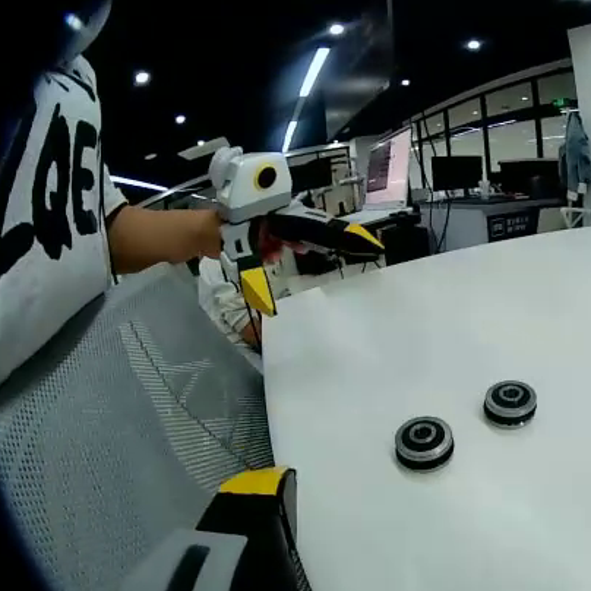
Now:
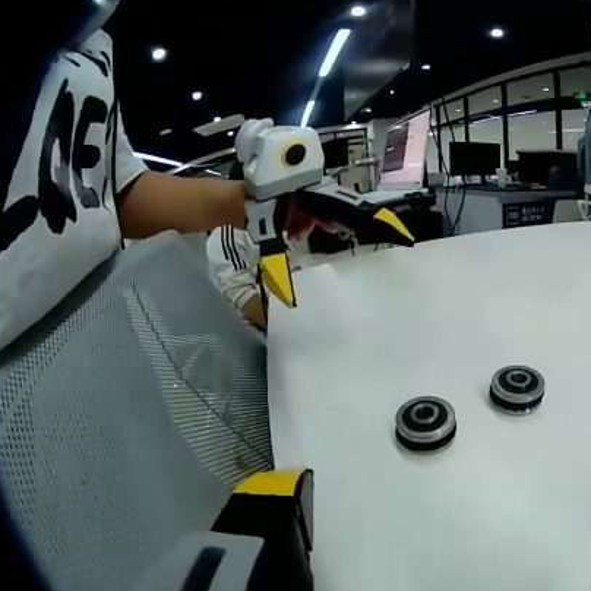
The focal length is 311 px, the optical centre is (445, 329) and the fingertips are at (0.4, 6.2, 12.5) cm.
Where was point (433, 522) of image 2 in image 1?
[437, 536]
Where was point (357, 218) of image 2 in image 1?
[326, 235]
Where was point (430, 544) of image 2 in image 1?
[435, 557]
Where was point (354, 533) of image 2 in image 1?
[360, 549]
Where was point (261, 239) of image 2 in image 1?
[238, 256]
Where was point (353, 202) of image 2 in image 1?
[322, 220]
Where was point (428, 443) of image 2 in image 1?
[428, 461]
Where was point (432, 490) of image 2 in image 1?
[433, 506]
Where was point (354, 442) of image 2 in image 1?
[355, 463]
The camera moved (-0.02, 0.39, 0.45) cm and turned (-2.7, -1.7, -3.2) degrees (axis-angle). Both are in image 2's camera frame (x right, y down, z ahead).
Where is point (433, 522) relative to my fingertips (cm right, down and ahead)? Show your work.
Match in image 1: (437, 536)
Lens distortion: too large to triangulate
Estimated depth ≈ 15.3 cm
Right of the camera ≈ -0.7 cm
Down from the camera ≈ 11.1 cm
Offset = (right, down, depth) − fingertips = (-0.7, 11.1, 15.3) − (0.4, 6.2, 12.5) = (-1.1, 4.9, 2.8) cm
Would closing now pinch that exact spot? no
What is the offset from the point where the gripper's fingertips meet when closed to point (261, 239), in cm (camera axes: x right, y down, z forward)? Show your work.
Match in image 1: (238, 256)
Lens distortion: too large to triangulate
Estimated depth ≈ 22.8 cm
Right of the camera ≈ -16.0 cm
Down from the camera ≈ -7.9 cm
Offset = (right, down, depth) − fingertips = (-16.0, -7.9, 22.8) − (0.4, 6.2, 12.5) = (-16.4, -14.1, 10.3) cm
Would closing now pinch that exact spot? no
